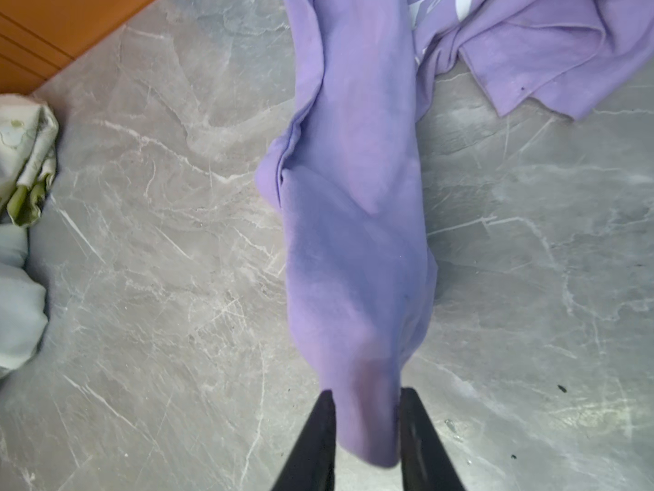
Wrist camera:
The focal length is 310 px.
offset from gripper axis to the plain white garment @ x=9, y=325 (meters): left 0.377; down 0.147
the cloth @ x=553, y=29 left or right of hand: right
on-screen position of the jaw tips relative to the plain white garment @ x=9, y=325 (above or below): below
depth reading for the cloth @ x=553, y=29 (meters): 0.207
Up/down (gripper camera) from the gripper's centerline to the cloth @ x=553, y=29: up
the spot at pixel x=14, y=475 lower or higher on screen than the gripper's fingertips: lower
